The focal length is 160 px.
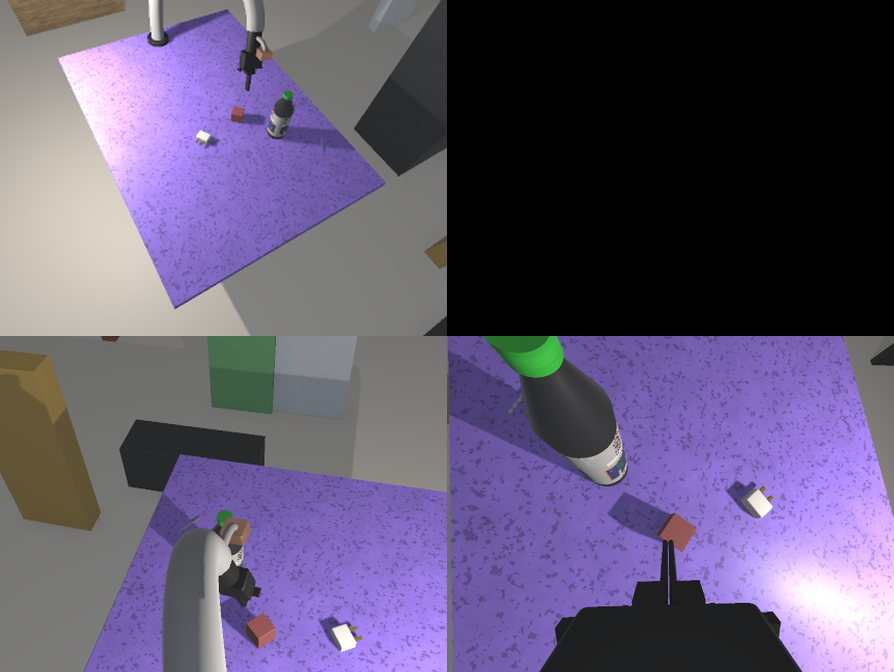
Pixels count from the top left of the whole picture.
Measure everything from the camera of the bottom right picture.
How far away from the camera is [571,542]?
0.815 ft

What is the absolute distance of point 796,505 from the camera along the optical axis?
1.047 ft

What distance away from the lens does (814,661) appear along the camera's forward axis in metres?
0.29

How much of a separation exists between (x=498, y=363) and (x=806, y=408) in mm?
574

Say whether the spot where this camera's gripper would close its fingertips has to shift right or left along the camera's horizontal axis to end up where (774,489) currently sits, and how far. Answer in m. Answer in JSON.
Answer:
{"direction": "right", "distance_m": 0.203}

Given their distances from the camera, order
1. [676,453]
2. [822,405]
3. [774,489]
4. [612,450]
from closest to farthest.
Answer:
[612,450]
[676,453]
[774,489]
[822,405]

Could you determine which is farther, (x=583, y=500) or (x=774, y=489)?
(x=774, y=489)

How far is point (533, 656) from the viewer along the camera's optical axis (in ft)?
0.73

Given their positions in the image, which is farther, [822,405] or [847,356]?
[847,356]

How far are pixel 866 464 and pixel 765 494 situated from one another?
0.855 feet

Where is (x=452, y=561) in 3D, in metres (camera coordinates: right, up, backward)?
(-0.296, -0.078, -0.222)

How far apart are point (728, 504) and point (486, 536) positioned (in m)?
0.37

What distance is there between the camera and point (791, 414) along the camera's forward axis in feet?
1.13

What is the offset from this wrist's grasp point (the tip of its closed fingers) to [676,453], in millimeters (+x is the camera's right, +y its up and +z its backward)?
(14, 131, -148)

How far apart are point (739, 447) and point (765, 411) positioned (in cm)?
10.3

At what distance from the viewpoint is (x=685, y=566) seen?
271 mm

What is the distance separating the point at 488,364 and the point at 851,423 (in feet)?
2.31

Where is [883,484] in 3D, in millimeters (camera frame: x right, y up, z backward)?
(469, 43, -361)

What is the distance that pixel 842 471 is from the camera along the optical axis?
1.139 feet

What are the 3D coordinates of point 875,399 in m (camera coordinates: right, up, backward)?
(2.059, 1.049, -1.646)

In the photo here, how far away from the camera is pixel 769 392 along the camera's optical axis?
0.34m

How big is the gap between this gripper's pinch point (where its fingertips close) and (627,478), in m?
0.17

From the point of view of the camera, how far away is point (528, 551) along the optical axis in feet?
0.78

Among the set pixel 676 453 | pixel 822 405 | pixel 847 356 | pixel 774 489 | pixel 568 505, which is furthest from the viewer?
pixel 847 356

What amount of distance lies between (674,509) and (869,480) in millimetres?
439

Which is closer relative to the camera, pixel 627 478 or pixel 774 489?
pixel 627 478
